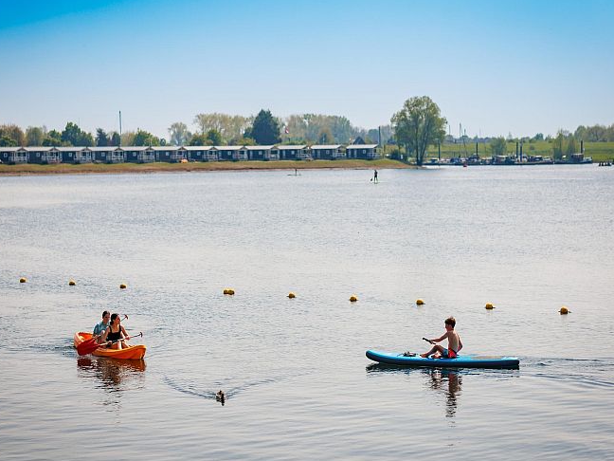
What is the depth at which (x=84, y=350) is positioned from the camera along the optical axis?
31830mm

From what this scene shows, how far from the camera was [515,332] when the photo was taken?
34.5 metres

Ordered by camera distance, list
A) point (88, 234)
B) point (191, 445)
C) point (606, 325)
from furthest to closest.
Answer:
point (88, 234) → point (606, 325) → point (191, 445)

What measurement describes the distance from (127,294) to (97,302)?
7.59ft

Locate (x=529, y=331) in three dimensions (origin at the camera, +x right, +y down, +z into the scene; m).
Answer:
(8.56, 3.89, 34.55)

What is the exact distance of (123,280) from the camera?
50231 mm

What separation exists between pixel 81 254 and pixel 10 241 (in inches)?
492

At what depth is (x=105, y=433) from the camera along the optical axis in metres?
23.2

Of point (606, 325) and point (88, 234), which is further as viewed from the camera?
point (88, 234)

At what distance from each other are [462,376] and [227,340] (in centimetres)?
974

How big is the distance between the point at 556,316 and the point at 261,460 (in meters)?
20.0

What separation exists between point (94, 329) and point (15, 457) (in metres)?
12.3

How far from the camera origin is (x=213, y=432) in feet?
75.7

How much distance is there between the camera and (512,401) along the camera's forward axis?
2558 centimetres

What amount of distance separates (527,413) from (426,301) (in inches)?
692

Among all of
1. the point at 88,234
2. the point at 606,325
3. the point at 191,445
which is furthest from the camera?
the point at 88,234

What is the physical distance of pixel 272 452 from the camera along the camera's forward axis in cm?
2157

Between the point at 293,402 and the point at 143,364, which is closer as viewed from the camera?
the point at 293,402

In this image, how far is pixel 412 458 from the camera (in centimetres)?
2127

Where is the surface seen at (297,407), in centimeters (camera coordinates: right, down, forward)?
(-25, 497, 2513)

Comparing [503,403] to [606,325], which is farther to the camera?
[606,325]

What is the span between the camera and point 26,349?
32.8 m

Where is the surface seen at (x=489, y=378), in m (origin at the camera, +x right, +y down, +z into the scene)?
(5.69, 4.60, 27.94)
